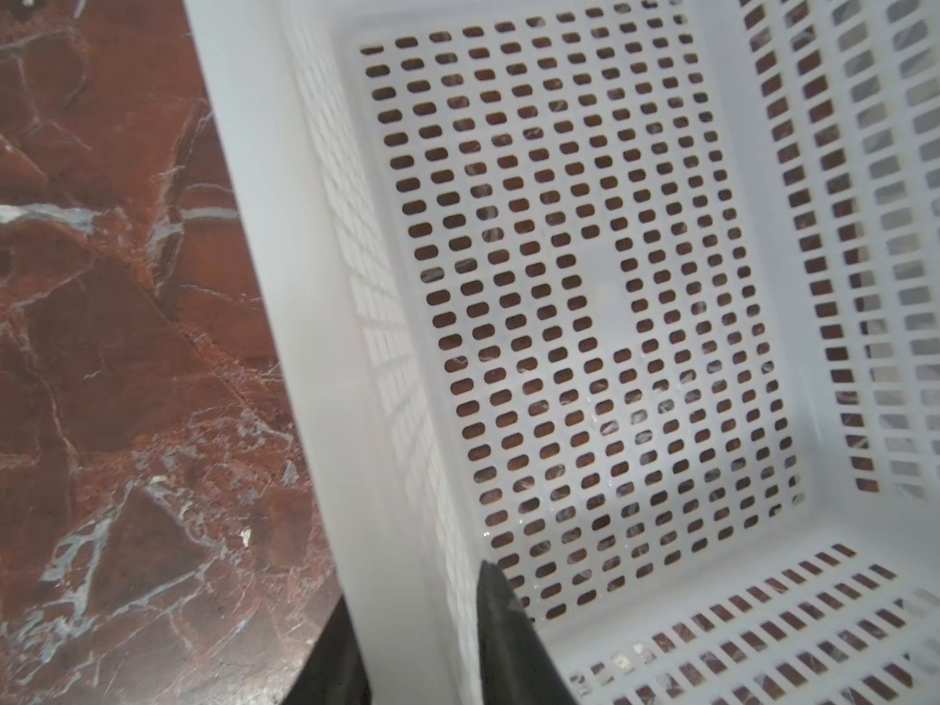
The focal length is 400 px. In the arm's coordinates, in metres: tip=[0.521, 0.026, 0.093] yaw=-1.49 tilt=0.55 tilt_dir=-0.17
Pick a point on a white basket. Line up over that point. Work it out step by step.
White basket: at (627, 243)
Where the gripper would land: (420, 580)
Error right in the picture ≈ 0.115 m
Error up in the picture ≈ 0.106 m
Picture right, in the arm's axes = (cos(yaw), sin(yaw)) = (cos(-1.49), sin(-1.49)) = (0.081, -0.997)
Picture up, in the arm's axes = (-sin(yaw), cos(yaw)) = (0.997, 0.081)
Move = error right × picture right + error up × picture up = 0.115 × (0.081, -0.997) + 0.106 × (0.997, 0.081) = (0.115, -0.106) m
Goal = tip + move = (0.521, 0.026) + (0.115, -0.106) = (0.636, -0.080) m
Distance to move = √(0.115² + (-0.106)²) = 0.156 m
Lined up before the move (within 0.02 m)? 0.156 ≥ 0.02, so no
